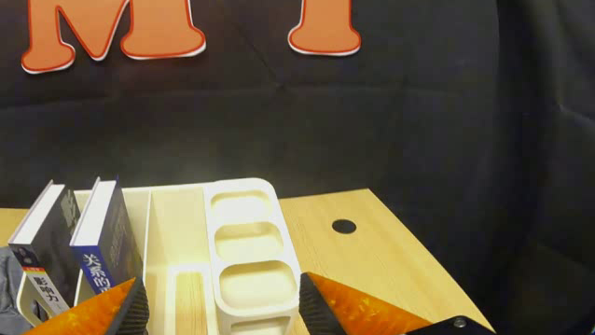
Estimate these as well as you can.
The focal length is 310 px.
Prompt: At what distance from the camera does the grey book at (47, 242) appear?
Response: around 22.4 cm

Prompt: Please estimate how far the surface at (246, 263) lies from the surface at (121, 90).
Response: around 39.6 cm

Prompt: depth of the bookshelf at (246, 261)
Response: around 32.9 cm

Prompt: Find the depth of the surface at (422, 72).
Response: around 61.0 cm

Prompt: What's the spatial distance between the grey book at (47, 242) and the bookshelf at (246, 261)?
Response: around 23.0 cm

